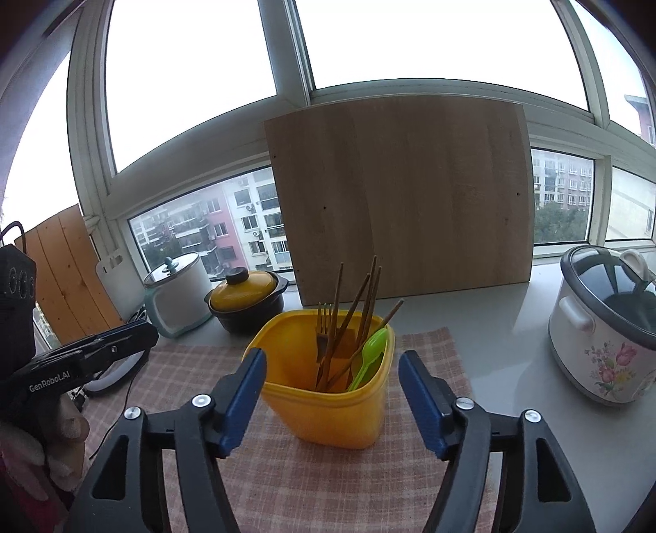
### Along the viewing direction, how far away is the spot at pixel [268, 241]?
666 mm

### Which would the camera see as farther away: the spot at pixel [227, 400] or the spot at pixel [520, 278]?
The spot at pixel [520, 278]

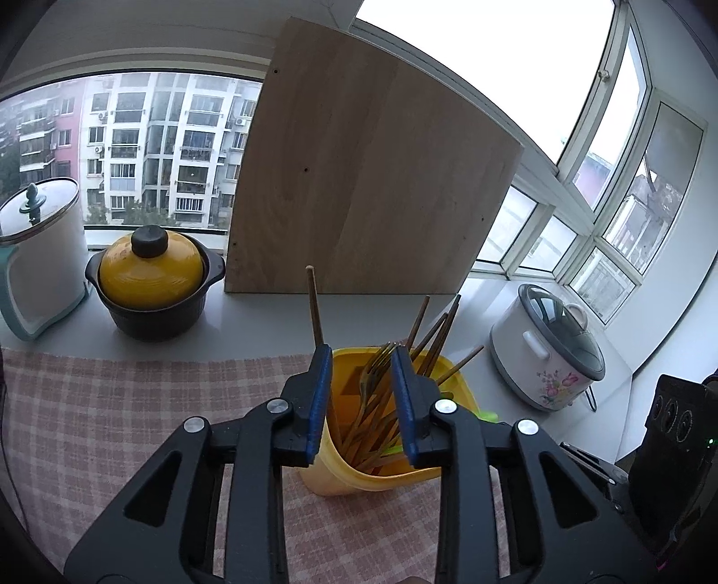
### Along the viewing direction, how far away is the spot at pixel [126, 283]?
226 mm

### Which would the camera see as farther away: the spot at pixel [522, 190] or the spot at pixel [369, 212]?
The spot at pixel [522, 190]

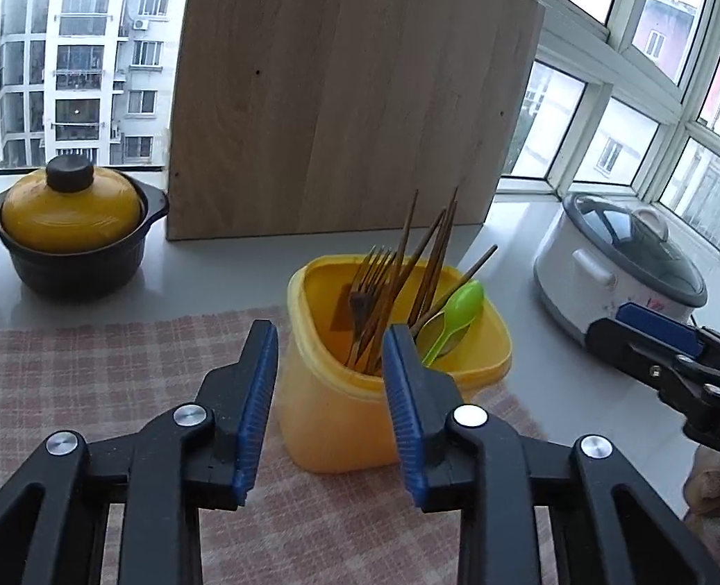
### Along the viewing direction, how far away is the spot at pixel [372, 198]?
595 mm

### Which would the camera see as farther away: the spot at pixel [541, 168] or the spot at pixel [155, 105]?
The spot at pixel [541, 168]

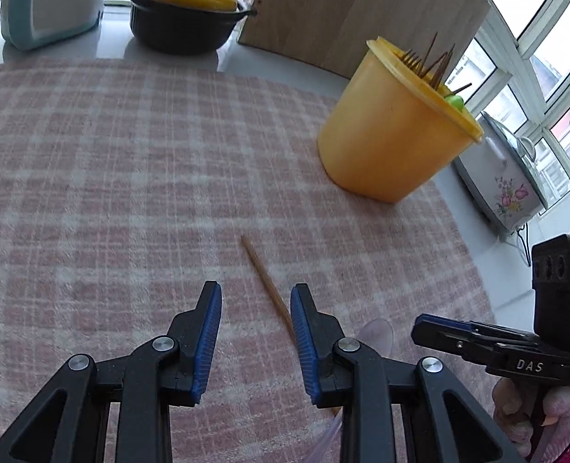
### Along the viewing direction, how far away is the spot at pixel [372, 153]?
249 mm

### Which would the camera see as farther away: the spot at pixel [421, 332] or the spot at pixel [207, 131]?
The spot at pixel [207, 131]

